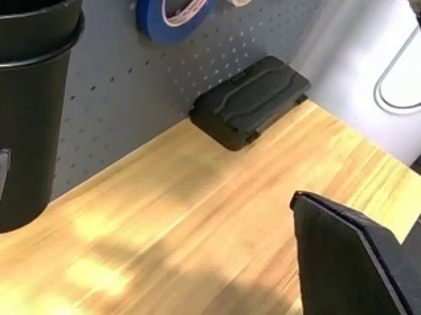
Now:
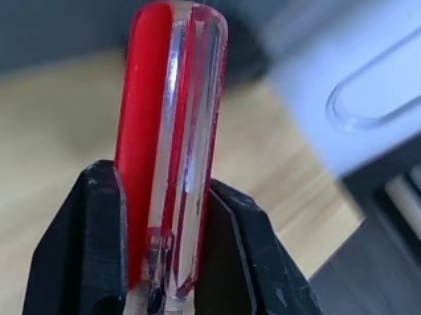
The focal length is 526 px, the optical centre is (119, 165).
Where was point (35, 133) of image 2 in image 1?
[148, 194]
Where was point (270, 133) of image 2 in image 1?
[328, 138]
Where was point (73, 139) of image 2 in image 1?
[177, 190]
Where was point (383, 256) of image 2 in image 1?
out of view
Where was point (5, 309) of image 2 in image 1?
out of view
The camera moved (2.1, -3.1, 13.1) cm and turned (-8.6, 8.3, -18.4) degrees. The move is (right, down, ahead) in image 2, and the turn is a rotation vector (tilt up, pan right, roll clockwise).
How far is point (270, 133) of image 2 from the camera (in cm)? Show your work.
Same point in image 1: (328, 138)
Lens distortion: small
Corrected for the turn = (328, 138) rotated by (8.6, -8.3, 18.4) degrees = (257, 116)
Disparity in y = 116 - 133 = -17 px
Pixels from centre = 116 - 165 = -49 px
Depth = (focal length × move down - pixels from centre × move ahead) / disparity = (526 × (-3.1) - (-49) × 13.1) / (-17) = (-1630.6 - (-641.9)) / (-17) = -988.7 / (-17) = 58.2 cm
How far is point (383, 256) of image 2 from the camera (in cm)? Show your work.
Same point in image 1: out of view, so can't triangulate
Estimated depth ≈ 150.6 cm
